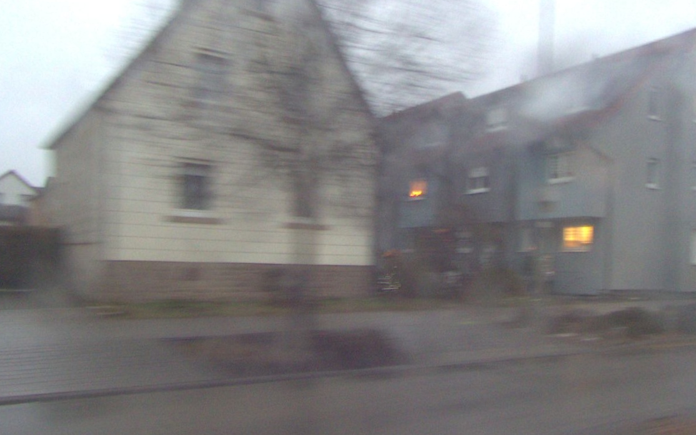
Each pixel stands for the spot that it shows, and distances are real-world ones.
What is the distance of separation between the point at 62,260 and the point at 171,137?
19.2 ft

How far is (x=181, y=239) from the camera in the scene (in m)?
15.4

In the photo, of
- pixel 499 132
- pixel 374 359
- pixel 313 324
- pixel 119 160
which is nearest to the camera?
pixel 374 359

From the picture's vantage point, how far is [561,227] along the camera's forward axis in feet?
84.3

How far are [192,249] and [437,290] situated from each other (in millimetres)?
7160

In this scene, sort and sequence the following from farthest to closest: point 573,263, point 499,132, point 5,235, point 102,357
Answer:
1. point 499,132
2. point 573,263
3. point 5,235
4. point 102,357

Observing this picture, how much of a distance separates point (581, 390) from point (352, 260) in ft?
37.3

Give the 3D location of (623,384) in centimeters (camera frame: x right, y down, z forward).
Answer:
(342, 199, 759)

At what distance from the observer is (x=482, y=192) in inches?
1109

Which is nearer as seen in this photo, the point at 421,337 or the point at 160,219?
the point at 421,337

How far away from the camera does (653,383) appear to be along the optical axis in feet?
25.2

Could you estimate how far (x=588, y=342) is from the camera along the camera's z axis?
11666 mm

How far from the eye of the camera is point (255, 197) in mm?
16592

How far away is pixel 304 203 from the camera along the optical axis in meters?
10.0

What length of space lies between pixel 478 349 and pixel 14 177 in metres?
50.0

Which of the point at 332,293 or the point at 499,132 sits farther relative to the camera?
the point at 499,132

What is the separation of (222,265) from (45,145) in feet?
32.3

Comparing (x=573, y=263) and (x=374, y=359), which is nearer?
(x=374, y=359)

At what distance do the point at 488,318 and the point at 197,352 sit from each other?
7.79 meters

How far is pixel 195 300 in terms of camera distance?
14842 mm

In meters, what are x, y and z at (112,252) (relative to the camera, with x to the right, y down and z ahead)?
(-5.56, 0.81, 14.39)

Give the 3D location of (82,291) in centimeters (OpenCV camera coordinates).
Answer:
(-694, 185, 1578)

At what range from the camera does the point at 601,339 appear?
39.3 ft
